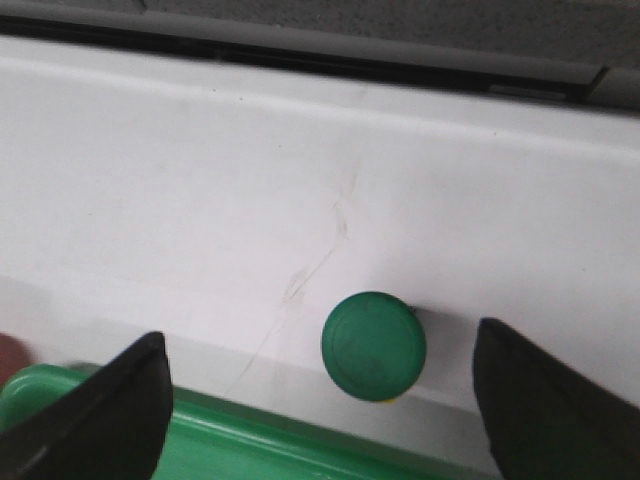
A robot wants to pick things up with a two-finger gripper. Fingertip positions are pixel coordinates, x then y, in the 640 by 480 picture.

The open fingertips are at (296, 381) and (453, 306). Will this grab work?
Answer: Yes

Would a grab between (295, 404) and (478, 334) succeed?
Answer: Yes

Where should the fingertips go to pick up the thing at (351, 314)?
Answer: [[347, 276], [405, 418]]

